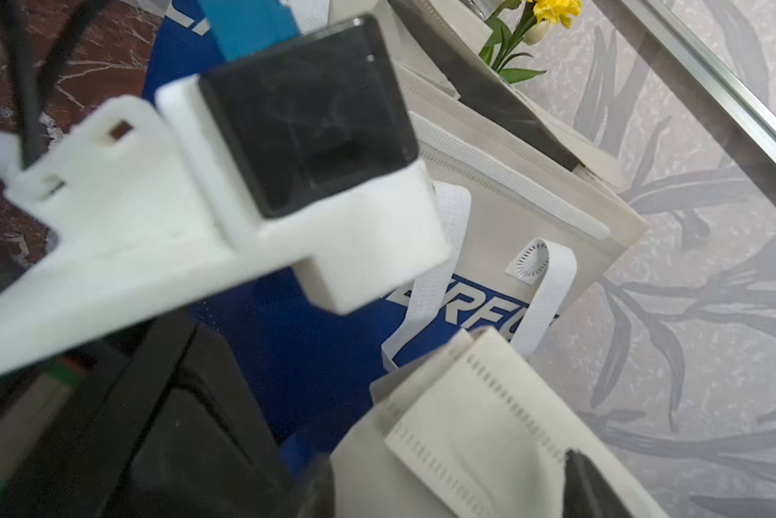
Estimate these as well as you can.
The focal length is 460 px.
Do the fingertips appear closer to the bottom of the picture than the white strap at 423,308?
Yes.
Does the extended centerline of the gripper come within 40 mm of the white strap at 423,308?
No.
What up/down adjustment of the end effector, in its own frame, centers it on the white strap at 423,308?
Down: 0.072 m.
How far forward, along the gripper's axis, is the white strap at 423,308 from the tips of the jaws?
About 0.144 m.
